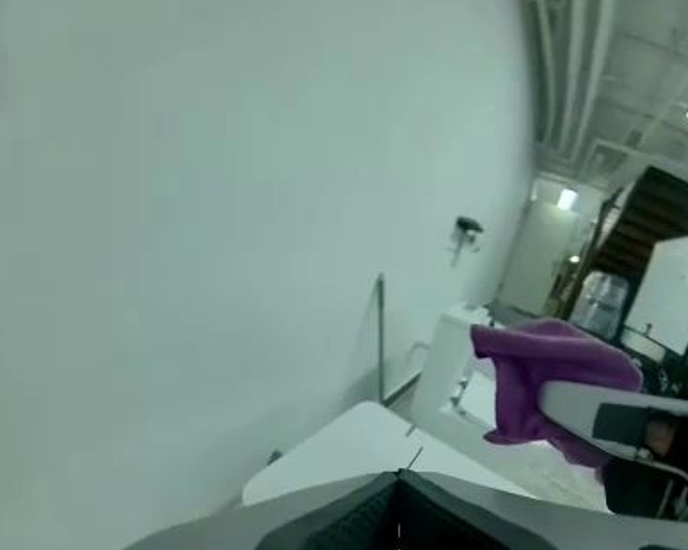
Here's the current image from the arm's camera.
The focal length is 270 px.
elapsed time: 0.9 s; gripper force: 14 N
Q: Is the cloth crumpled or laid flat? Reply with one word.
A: Crumpled
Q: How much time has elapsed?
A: The elapsed time is 0.9 s.
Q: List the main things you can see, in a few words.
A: Purple cloth, robot gripper, white wall, white table, stairs, ceiling pipes
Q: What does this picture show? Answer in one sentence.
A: A gripper holds up a purple cloth in a room with a large white wall, a white table and a staircase in the background.
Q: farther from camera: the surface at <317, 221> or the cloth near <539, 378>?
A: the surface at <317, 221>
